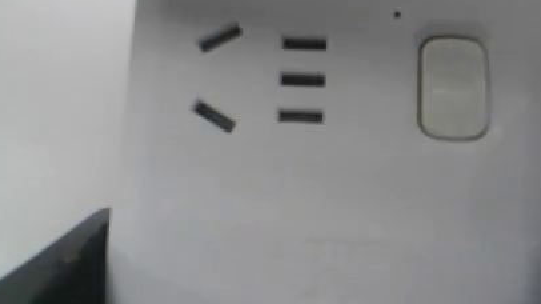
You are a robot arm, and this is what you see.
1. how long the switch located at (452,84) in real life
(in cm) Answer in a sentence.
I'd put the switch located at (452,84) at 1.6 centimeters.
2. how far away is the switch located at (452,84) from the camera in this shot
(in cm) Tell me briefly.
Estimated at 10.3 centimeters.
3. What's the grasp width for the switch located at (452,84), in cm? Tell me briefly.
Looks like 1.0 centimeters.
